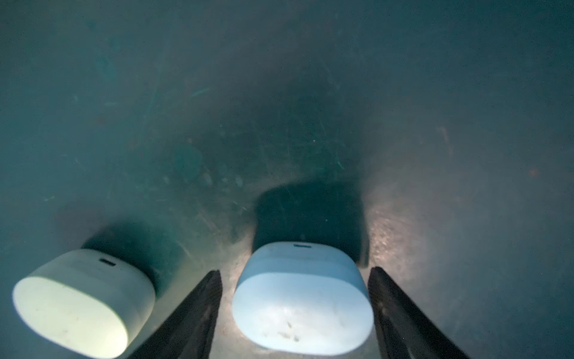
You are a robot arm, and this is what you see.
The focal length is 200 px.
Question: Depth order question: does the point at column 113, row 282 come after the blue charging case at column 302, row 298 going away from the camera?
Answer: Yes.

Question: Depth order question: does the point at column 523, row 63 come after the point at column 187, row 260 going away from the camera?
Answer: No.

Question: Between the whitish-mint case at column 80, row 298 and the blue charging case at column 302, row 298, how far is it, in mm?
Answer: 101

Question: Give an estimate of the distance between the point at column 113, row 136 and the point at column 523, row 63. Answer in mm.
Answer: 173

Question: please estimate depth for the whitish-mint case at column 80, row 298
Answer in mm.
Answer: 92

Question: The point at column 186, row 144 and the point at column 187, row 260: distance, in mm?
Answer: 62

